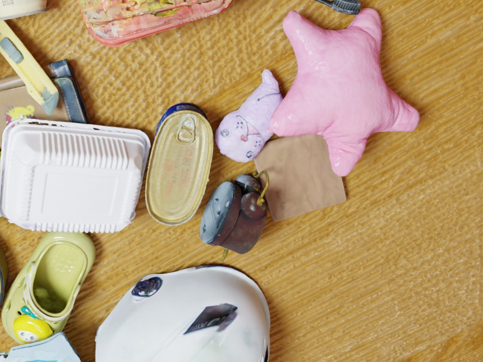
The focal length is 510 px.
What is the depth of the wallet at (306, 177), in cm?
65.4
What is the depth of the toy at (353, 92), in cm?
58.1
